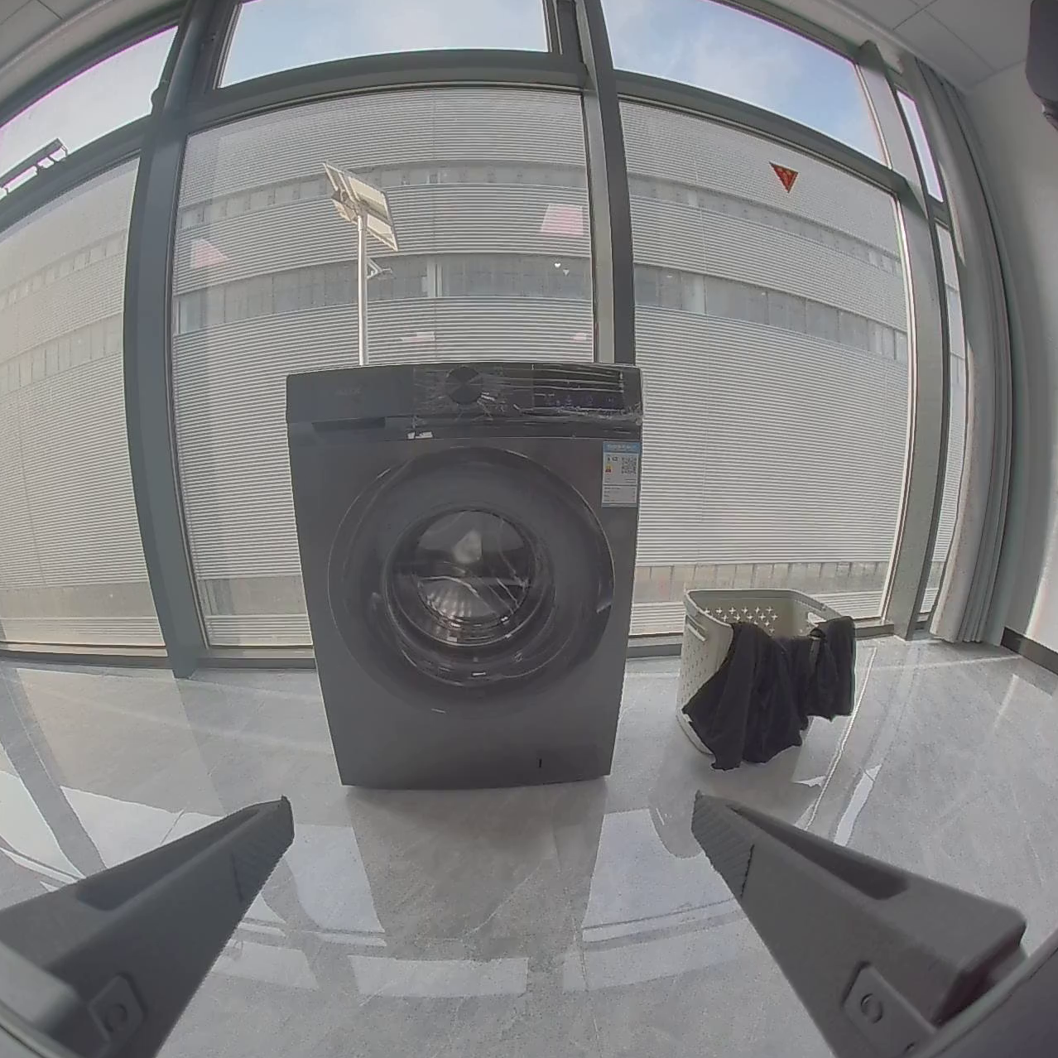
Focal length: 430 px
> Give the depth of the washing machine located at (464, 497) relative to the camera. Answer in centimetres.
68 centimetres.
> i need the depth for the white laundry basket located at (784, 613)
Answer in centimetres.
103 centimetres.
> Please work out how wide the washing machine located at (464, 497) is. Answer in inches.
22 inches.
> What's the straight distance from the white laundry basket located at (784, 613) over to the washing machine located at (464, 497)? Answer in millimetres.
950 millimetres.
